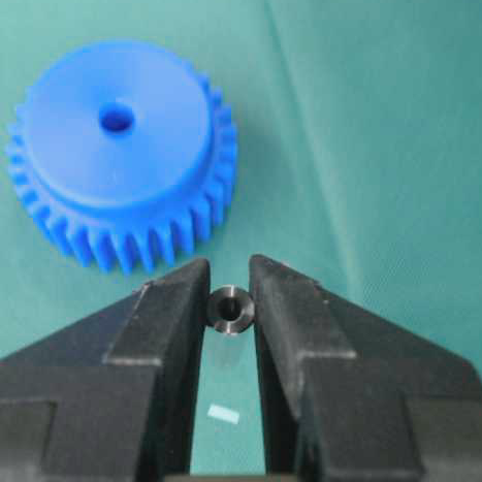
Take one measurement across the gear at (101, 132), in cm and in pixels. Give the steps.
True size ≈ 8.5 cm
Opposite edges: (43, 74), (208, 239)
Size in pixels = sqrt((208 - 43)^2 + (239 - 74)^2) = 233 px
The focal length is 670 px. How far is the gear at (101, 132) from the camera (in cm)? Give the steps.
Depth = focal length * true size / size in pixels = 670 * 8.5 / 233 = 24.4 cm
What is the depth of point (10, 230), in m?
0.271
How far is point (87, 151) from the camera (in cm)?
23.2
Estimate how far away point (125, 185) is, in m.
0.228
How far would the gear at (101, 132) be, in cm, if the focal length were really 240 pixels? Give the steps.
Depth = focal length * true size / size in pixels = 240 * 8.5 / 233 = 8.8 cm
